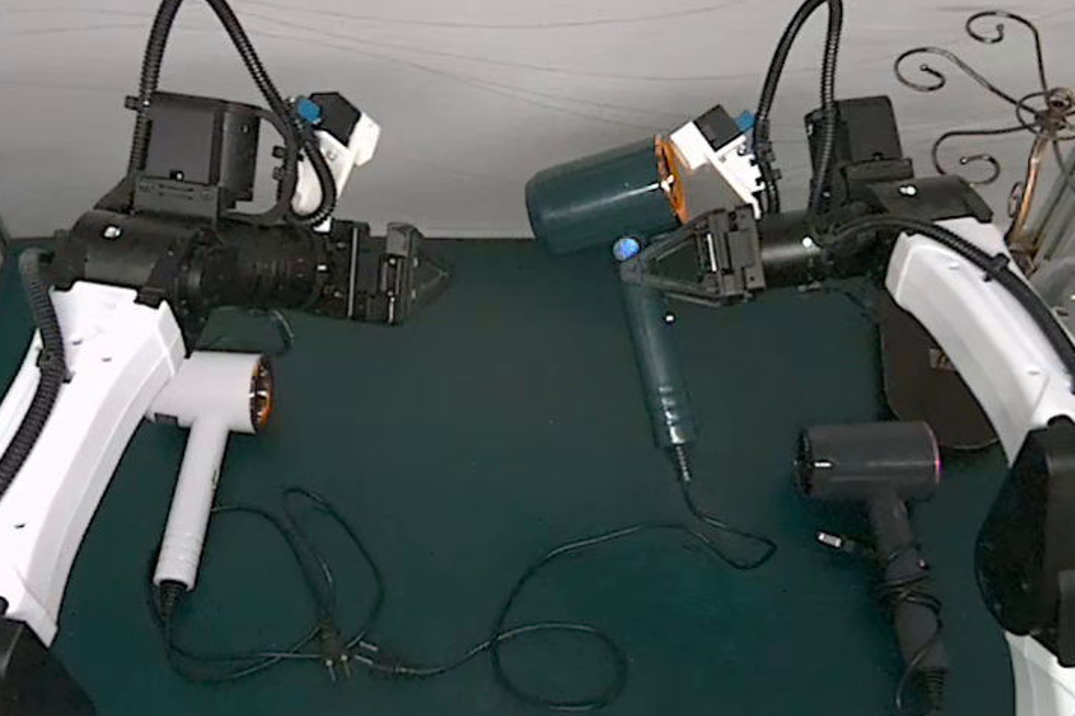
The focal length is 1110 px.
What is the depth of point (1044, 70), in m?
0.927
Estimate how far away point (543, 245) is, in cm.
85.7
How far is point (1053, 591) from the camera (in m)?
0.587
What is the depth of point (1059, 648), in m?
0.594
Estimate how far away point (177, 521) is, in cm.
98.2
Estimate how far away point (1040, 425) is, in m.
0.589
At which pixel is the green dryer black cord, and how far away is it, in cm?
(366, 674), 91.4 cm
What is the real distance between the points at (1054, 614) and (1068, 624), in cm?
0.9
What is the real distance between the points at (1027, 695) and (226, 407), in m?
0.700
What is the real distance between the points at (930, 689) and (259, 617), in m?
0.558
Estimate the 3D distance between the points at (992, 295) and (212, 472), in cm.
67.0
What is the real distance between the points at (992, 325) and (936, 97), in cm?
33.5
